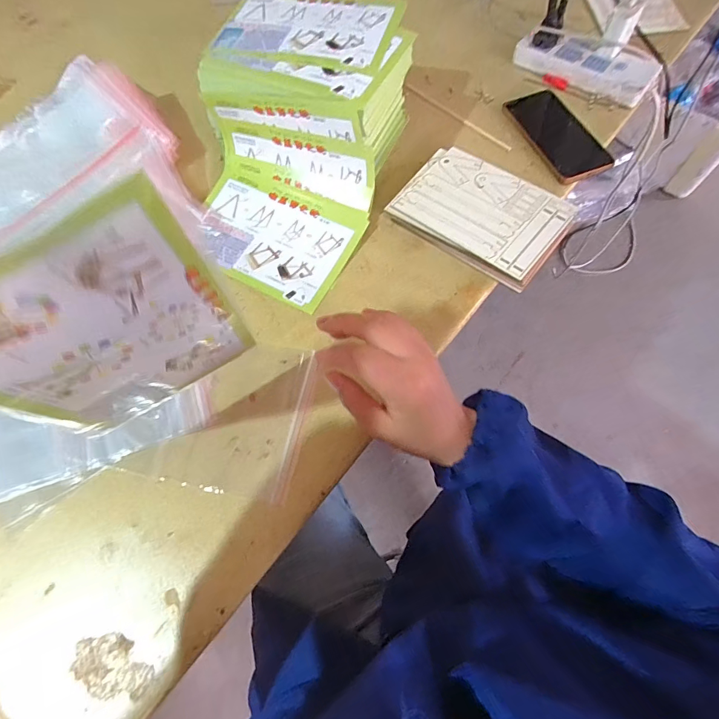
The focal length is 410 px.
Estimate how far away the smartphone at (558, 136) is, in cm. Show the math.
Edge pixels: (528, 94), (591, 176)
Real span across the line of sight ≈ 13.8 cm
Apparent span = √((591 - 528)² + (176 - 94)²) = 103 px
Depth = focal length × real span / apparent span = 410 × 13.8 / 103 = 54.9 cm
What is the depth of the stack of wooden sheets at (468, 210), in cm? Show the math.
Edge pixels: (415, 174), (551, 252)
Real span across the line of sight ≈ 19.1 cm
Apparent span = √((551 - 415)² + (252 - 174)²) = 157 px
Depth = focal length × real span / apparent span = 410 × 19.1 / 157 = 49.9 cm
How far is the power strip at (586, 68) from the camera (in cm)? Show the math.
Edge pixels: (521, 39), (651, 87)
Real span across the line of sight ≈ 20.0 cm
Apparent span = √((651 - 521)² + (87 - 39)²) = 139 px
Depth = focal length × real span / apparent span = 410 × 20.0 / 139 = 59.0 cm
